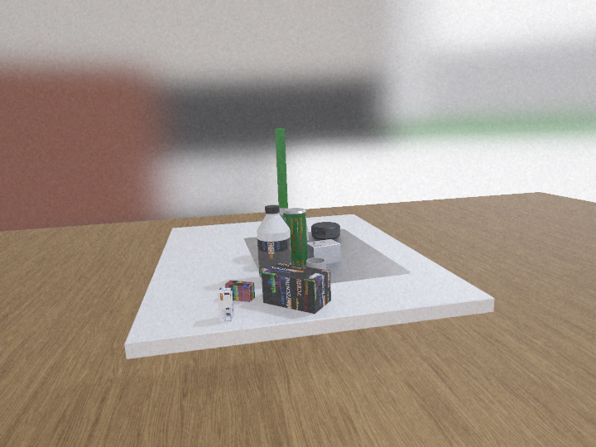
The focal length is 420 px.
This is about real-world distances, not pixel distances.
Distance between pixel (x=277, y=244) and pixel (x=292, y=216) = 116 mm
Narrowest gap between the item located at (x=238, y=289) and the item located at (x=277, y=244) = 61 mm
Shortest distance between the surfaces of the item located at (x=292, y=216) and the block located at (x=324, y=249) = 7 mm
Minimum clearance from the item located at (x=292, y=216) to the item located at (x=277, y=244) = 48 mm
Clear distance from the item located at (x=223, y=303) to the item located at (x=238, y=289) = 62 mm
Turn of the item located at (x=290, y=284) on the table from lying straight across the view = 30°
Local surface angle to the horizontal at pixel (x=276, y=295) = 90°
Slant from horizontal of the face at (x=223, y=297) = 90°
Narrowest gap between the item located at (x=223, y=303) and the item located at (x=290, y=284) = 70 mm
